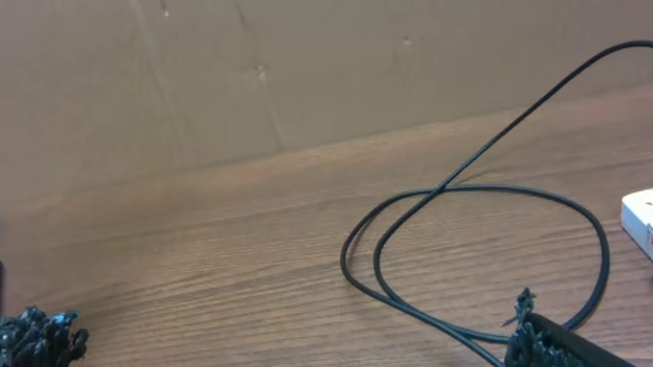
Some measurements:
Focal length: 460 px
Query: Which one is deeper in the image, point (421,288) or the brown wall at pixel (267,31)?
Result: The brown wall at pixel (267,31), by depth.
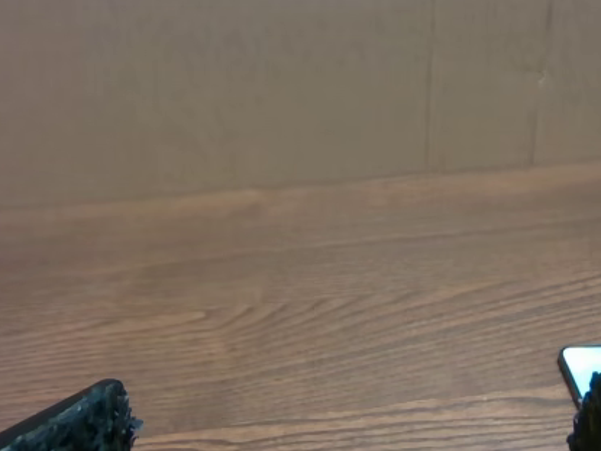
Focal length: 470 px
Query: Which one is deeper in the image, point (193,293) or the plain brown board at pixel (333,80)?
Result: The plain brown board at pixel (333,80), by depth.
